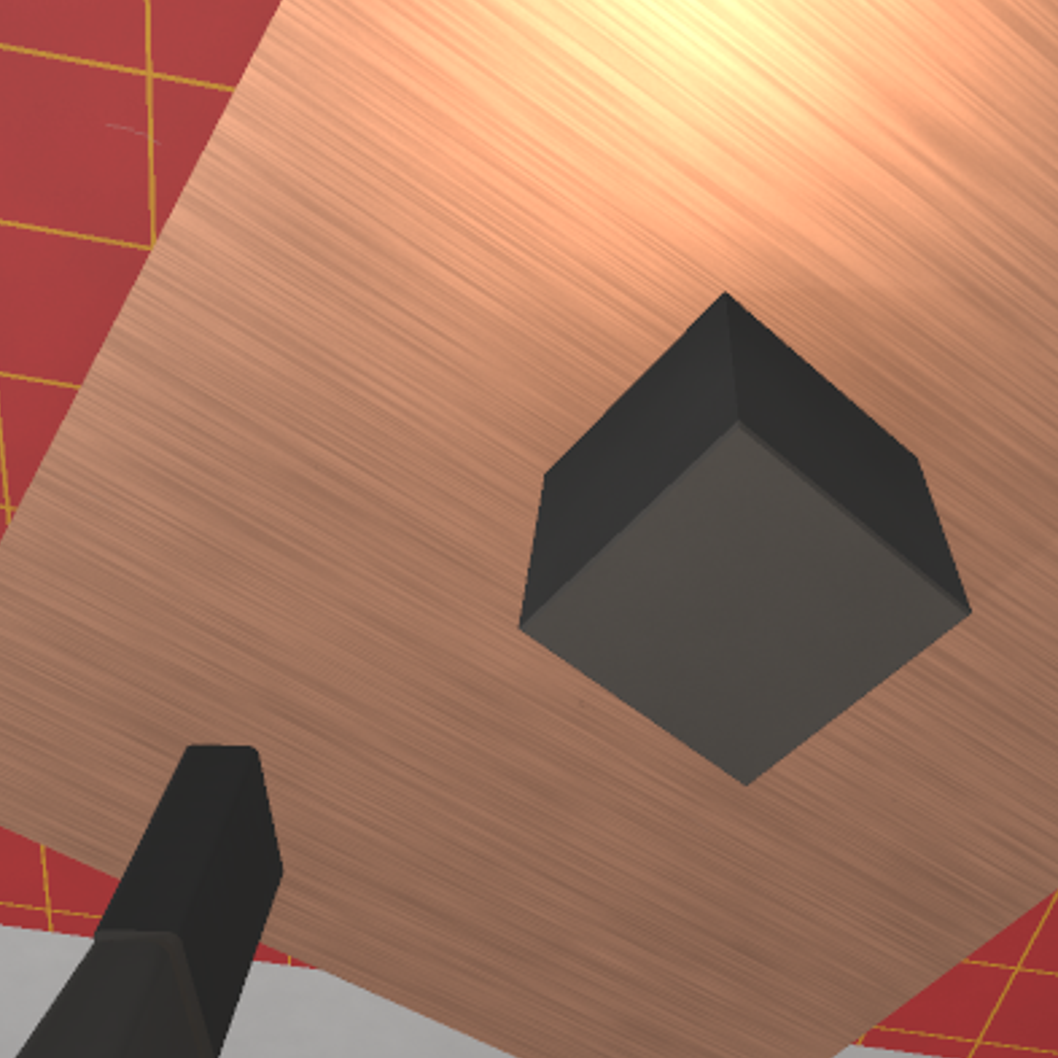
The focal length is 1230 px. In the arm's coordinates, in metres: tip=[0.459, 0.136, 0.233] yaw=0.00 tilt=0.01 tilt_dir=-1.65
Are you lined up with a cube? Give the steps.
Cube: pixel (738, 547)
Going straight down, the gripper lands at: (715, 268)
Offset right in the image ≈ 0.003 m
Offset up in the image ≈ -0.027 m
Image right, in the arm's axes = (cos(yaw), sin(yaw)) = (cos(0.00), sin(0.00)) = (1.000, 0.000)
Image up, in the arm's axes = (-sin(yaw), cos(yaw)) = (0.000, 1.000)
Move = offset right × image right + offset up × image up = 0.003 × (1.000, 0.000) + (-0.027) × (0.000, 1.000) = (0.003, -0.027) m
Goal = tip + move = (0.459, 0.136) + (0.003, -0.027) = (0.462, 0.109) m
Distance to move = √(0.003² + (-0.027)²) = 0.027 m
Lined up (within 0.02 m)? 0.027 ≥ 0.02, so no
